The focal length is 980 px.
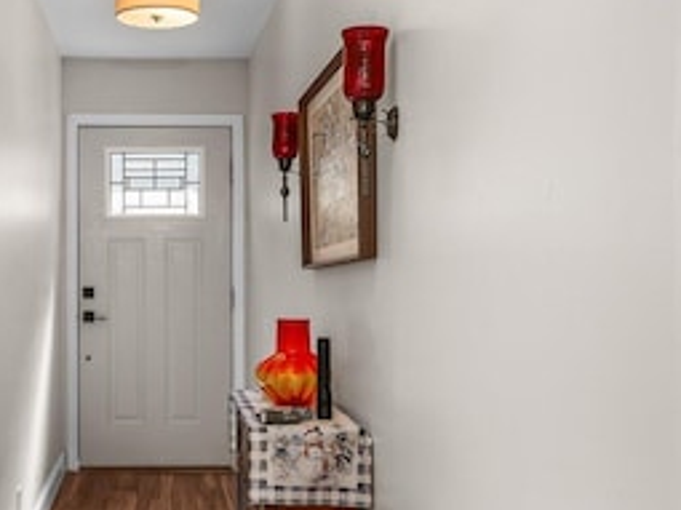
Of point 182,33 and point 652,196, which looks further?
point 182,33

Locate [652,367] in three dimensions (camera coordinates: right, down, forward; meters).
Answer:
(0.37, 0.14, 1.27)

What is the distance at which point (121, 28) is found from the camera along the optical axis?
4922mm

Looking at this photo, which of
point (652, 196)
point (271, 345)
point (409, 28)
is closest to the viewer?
point (652, 196)

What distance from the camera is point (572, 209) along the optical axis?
1.49m

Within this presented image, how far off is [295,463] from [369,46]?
1090mm

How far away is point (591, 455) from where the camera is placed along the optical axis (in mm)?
1430

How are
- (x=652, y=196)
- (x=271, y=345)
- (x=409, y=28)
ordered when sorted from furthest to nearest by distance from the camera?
(x=271, y=345), (x=409, y=28), (x=652, y=196)

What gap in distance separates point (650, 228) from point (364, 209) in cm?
135

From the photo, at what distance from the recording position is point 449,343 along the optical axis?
2040mm

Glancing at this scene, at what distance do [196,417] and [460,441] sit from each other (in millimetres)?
3953

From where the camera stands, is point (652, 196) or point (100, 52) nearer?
point (652, 196)

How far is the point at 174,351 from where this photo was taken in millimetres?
5712

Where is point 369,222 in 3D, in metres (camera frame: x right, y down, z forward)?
(0.07, -0.08, 2.59)

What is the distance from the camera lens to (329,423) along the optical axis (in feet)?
9.05

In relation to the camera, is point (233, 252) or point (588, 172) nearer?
point (588, 172)

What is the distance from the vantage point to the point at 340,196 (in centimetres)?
293

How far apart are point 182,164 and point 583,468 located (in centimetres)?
460

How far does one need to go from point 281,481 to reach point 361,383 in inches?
14.8

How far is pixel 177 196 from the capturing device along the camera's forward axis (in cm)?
578

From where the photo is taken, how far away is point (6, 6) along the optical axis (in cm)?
335

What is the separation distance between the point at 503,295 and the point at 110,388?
14.0ft

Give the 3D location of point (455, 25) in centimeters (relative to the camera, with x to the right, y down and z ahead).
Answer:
(22, -45, 201)
